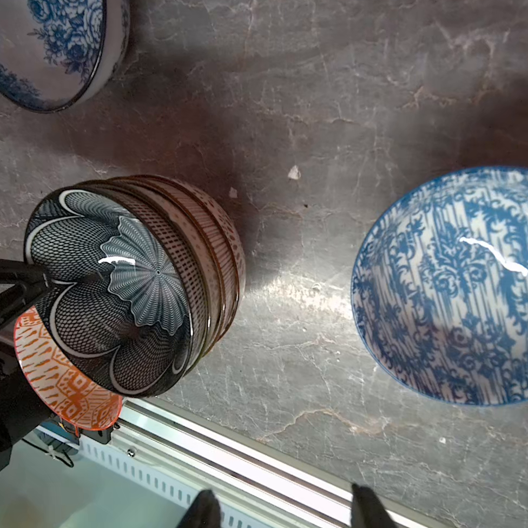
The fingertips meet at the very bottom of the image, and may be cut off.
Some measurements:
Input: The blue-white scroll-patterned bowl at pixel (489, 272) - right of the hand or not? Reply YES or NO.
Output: YES
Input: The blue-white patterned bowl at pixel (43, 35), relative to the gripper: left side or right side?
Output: left
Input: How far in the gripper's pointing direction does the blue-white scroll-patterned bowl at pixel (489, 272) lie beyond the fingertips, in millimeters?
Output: approximately 138 mm
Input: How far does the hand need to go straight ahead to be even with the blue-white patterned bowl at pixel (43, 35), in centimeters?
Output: approximately 23.5 cm
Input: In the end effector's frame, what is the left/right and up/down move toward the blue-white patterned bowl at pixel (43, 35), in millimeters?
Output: left: 165 mm / up: 129 mm
